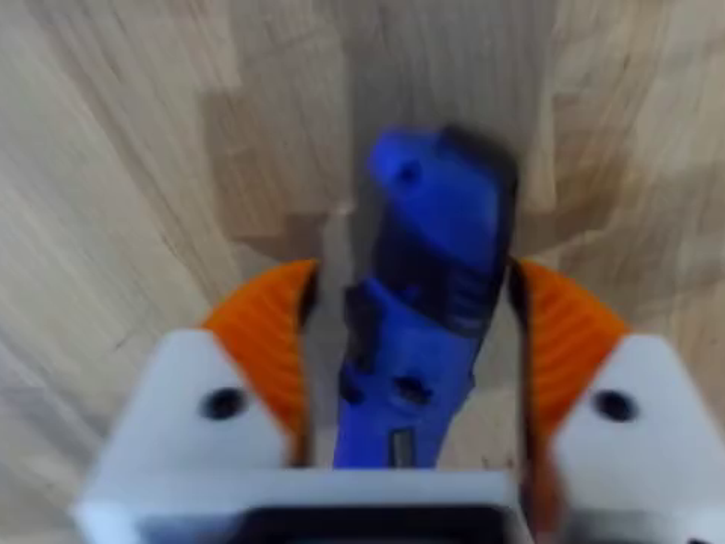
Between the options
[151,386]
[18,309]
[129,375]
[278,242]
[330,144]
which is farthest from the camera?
[129,375]

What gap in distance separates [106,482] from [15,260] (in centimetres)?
12.2

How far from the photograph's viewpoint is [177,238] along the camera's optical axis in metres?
0.207

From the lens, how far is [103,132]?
0.180m

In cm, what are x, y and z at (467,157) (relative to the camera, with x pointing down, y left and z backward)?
(-3.5, -3.2, -16.7)

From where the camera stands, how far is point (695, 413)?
134 mm

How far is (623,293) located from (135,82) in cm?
19.6

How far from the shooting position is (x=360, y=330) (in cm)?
19.0

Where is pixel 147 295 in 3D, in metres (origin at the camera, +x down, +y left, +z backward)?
(0.009, 0.084, -0.226)

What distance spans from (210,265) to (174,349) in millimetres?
56

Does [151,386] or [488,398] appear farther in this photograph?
[488,398]

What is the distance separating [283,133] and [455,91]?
2.21 inches

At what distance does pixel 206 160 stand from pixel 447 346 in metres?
0.102

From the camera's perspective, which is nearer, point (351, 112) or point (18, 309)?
point (351, 112)

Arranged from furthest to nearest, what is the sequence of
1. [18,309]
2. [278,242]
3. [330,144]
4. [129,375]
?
[129,375], [18,309], [278,242], [330,144]

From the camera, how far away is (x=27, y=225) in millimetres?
204

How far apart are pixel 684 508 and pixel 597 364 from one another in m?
0.046

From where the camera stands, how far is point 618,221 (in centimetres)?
19.9

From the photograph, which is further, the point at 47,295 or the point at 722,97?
the point at 47,295

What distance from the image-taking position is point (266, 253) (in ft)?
0.694

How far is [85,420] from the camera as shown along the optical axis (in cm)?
28.1

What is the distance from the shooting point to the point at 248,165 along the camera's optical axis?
7.35 inches

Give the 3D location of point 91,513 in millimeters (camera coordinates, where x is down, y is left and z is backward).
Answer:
(52, 58, -126)
